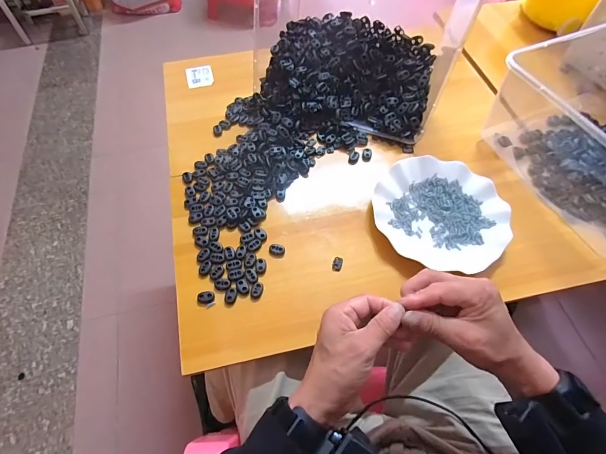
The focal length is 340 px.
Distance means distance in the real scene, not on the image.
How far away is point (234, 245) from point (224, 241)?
0.016 meters

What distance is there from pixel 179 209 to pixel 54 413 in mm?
674

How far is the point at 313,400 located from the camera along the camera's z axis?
1.017ft

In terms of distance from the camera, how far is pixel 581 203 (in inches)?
21.05

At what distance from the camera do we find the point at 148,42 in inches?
61.21

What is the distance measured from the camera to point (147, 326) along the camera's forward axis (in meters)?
0.876

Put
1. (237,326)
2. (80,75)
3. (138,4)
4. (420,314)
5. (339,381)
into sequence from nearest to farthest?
(339,381), (420,314), (237,326), (80,75), (138,4)

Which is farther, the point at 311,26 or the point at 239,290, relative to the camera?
the point at 311,26

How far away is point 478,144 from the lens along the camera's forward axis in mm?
589

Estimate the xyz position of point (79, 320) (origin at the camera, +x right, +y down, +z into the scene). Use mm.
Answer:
(-610, 256, 886)

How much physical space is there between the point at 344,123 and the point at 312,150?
0.256 feet

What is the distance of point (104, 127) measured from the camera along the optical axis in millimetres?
1236

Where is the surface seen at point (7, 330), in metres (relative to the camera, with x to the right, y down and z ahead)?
(-0.794, 0.279, 0.859)

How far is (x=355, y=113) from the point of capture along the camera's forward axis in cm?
59.0

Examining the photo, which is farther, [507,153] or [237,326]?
[507,153]

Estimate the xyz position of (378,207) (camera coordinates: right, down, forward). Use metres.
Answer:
(0.105, -0.027, 0.491)

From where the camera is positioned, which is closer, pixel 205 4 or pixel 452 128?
pixel 452 128

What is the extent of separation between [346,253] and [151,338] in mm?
653

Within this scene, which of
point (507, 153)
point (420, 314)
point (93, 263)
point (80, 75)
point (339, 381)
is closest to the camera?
point (339, 381)

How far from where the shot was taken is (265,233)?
483 mm

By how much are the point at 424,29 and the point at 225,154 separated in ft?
1.290

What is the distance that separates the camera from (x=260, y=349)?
0.421m

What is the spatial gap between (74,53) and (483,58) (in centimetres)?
168.0
